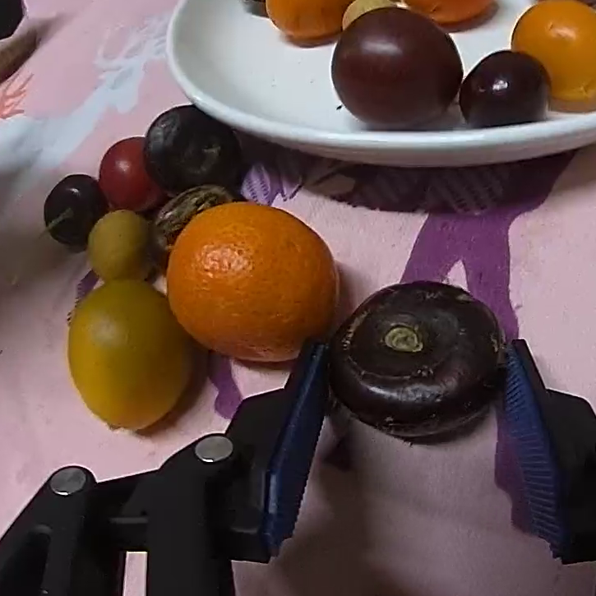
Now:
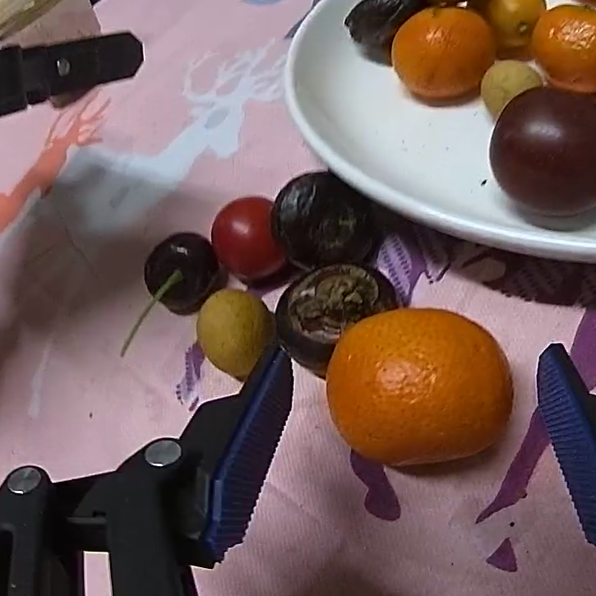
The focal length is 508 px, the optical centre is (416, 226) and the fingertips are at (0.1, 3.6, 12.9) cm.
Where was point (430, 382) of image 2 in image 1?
[243, 266]
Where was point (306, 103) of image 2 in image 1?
[183, 52]
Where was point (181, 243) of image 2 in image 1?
[74, 185]
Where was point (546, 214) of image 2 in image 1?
[385, 123]
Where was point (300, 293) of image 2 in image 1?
[166, 214]
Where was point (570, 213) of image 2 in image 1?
[411, 121]
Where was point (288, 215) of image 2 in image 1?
[155, 146]
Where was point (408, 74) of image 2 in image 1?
[279, 18]
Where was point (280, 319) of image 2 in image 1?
[151, 239]
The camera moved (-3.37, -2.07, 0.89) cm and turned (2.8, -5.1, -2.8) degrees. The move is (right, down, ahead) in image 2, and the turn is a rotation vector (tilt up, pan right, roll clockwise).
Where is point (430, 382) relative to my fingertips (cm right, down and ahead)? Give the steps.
Match in image 1: (243, 266)
Lens distortion: small
Without the rotation = (243, 266) rotated by (-2.8, 5.1, 2.8) degrees = (289, 282)
Disparity in x = 289 - 430 = -141 px
Pixels from centre = 289 - 416 = -127 px
Depth = (focal length * move right - pixels from centre * move ahead) / disparity = (508 * (-3.37) - (-127) * 0.89) / (-141) = (-1711.96 - (-113.03)) / (-141) = -1598.93 / (-141) = 11.3 cm
Right of the camera = (x - centre x) * depth / focal length = (430 - 416) * 11.3 / 508 = 0.3 cm
Down from the camera = (y - centre y) * depth / focal length = (382 - 226) * 11.3 / 508 = 3.5 cm
From the fingertips = (right, down, depth) - fingertips = (0.3, 3.5, 11.3) - (0.1, 3.6, 12.9) = (0.2, -0.1, -1.6) cm
Would closing now pinch that exact spot? yes
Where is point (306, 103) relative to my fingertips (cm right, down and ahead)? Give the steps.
Match in image 1: (183, 52)
Lens distortion: too large to triangulate
Depth: about 18.7 cm
Right of the camera: about -4.2 cm
Down from the camera: about -4.7 cm
From the fingertips = (right, down, depth) - fingertips = (-4.2, -4.7, 18.7) - (0.1, 3.6, 12.9) = (-4.3, -8.3, 5.8) cm
Would closing now pinch that exact spot? no
